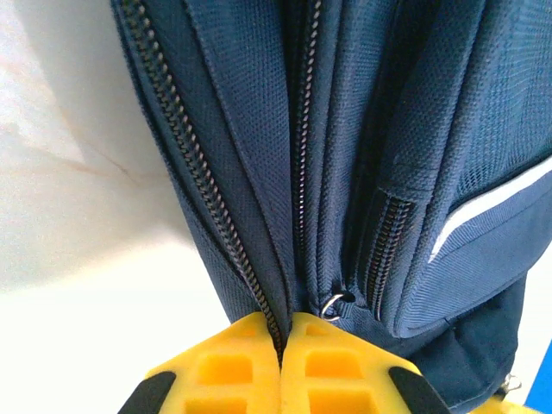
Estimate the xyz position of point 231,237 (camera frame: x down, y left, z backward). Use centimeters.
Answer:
(0.6, 0.9, -6.8)

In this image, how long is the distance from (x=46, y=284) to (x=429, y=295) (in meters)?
0.114

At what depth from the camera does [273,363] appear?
0.216 feet

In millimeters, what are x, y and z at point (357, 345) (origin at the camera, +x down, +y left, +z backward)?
(30, -17, -72)

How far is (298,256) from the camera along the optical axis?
0.088 metres

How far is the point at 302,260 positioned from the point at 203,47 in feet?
0.183

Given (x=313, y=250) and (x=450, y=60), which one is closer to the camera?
(x=450, y=60)

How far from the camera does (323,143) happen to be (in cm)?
7.3

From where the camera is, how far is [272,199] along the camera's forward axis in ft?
0.242

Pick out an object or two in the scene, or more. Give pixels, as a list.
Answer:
- small metal ring (336,304)

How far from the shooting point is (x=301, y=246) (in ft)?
0.284

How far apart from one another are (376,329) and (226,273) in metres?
0.074

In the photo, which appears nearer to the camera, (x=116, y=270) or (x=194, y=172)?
(x=194, y=172)

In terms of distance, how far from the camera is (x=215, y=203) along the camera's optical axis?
64mm

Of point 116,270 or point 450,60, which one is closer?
point 450,60

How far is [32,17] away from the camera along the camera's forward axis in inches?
2.47

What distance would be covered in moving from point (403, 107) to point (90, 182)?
0.072m

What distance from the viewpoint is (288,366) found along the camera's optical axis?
6.4cm
